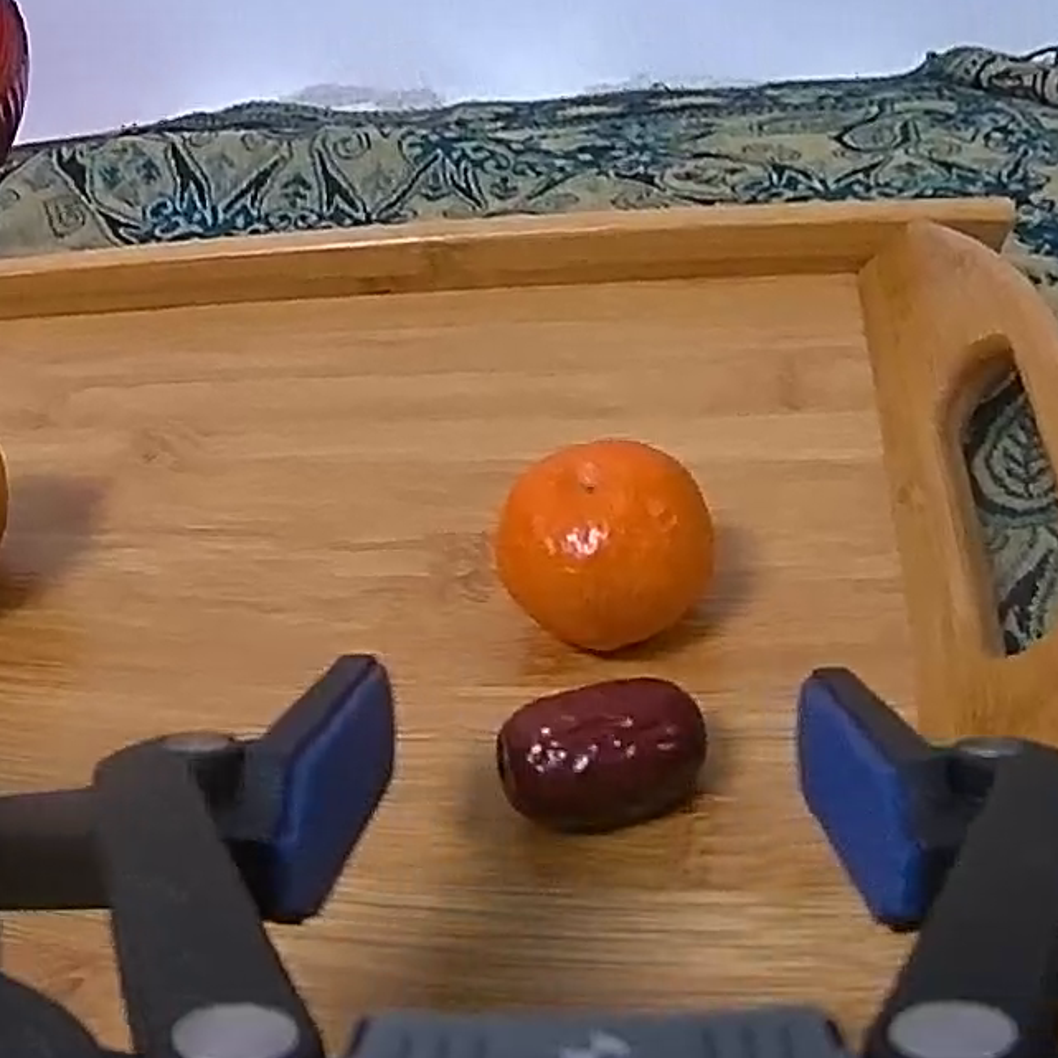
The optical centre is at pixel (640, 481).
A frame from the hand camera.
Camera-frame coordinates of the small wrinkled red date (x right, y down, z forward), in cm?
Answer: [0.1, 5.2, 17.1]
